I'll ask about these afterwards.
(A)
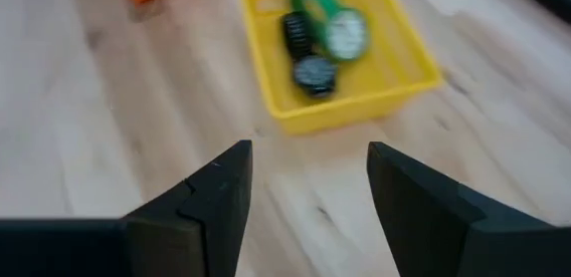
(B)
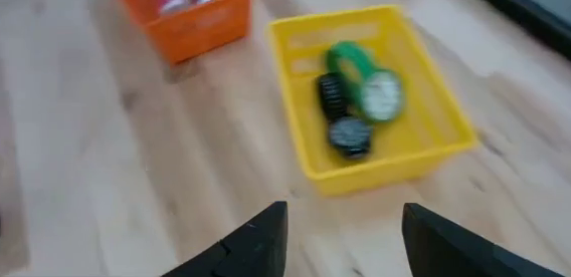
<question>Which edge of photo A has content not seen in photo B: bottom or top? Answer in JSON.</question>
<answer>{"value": "bottom"}</answer>
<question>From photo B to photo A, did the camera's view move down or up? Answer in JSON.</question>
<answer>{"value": "down"}</answer>
